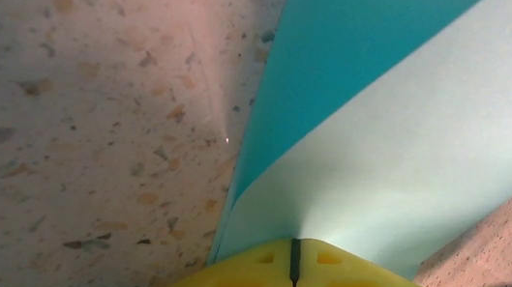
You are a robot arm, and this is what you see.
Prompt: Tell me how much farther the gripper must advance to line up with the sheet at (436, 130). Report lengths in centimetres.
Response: 3.5 cm ahead.

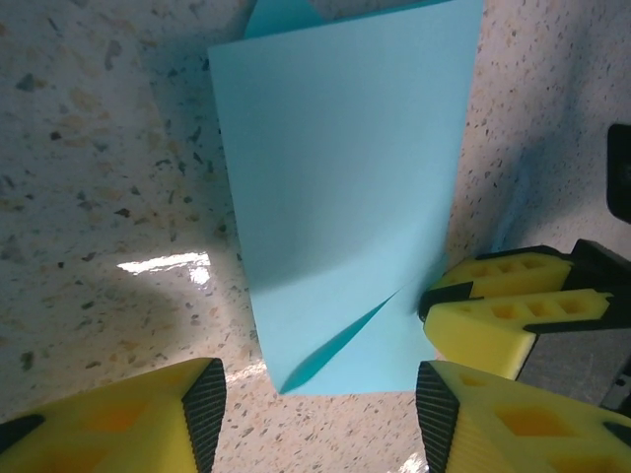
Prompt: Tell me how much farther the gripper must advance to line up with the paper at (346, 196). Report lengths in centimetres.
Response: 4.0 cm ahead.

